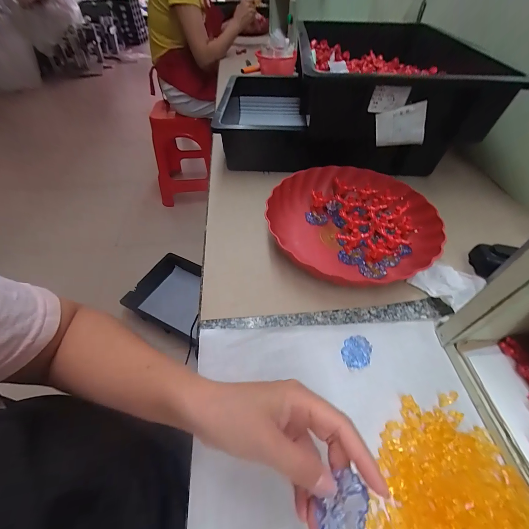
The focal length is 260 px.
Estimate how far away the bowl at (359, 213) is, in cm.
39.1
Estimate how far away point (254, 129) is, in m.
0.51
